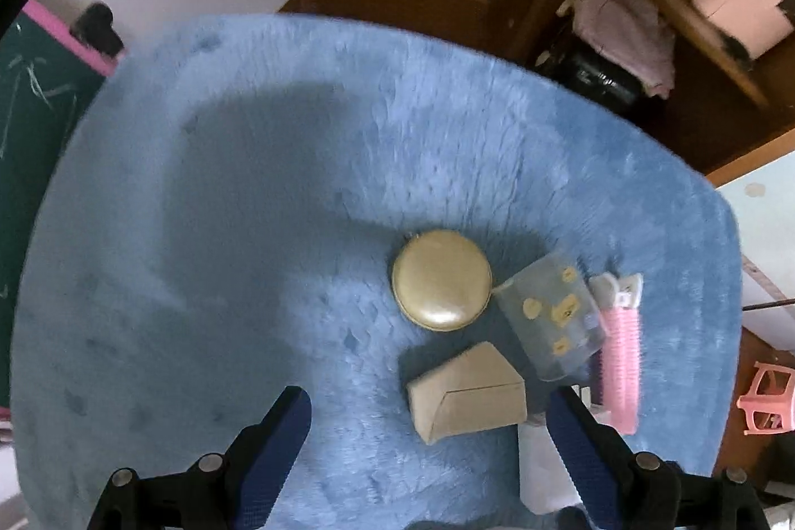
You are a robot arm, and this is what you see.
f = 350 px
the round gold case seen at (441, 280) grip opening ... 5 cm
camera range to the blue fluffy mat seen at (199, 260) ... 18 cm
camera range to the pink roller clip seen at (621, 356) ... 19 cm
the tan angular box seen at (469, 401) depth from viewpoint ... 17 cm
